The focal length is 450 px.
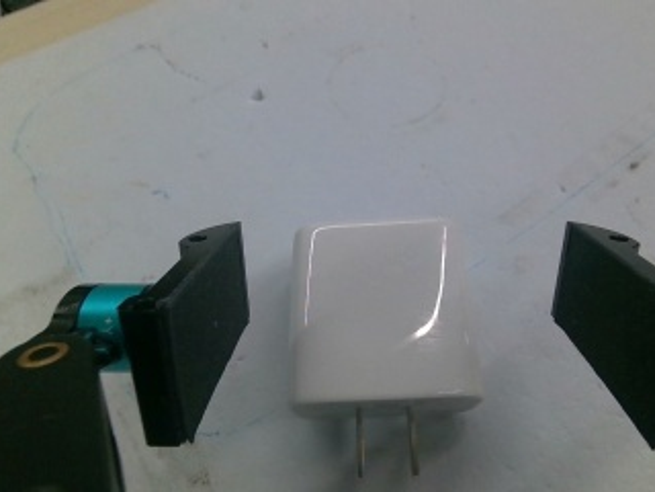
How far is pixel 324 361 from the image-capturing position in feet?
0.35

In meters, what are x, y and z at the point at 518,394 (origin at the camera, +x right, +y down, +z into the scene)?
(0.055, 0.043, 0.124)

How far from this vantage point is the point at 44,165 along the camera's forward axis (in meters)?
0.19

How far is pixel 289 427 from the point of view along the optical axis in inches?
5.03

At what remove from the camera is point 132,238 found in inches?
6.50

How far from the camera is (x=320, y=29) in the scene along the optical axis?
212mm

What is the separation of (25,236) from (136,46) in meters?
0.11

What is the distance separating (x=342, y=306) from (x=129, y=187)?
109 mm

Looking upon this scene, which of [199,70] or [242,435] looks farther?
[199,70]

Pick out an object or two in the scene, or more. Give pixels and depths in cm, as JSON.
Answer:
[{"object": "pale felt mat", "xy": [502, 124], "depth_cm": 17.3}]

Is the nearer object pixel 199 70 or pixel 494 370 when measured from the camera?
pixel 494 370

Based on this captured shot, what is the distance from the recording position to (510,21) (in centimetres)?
20.3

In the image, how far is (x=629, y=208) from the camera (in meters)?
0.15

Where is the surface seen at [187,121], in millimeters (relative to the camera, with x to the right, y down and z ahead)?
(-58, -52, 191)

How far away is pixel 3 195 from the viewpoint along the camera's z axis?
18.1 cm

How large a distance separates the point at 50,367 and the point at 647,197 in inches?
7.05

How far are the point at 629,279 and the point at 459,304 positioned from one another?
0.04 meters
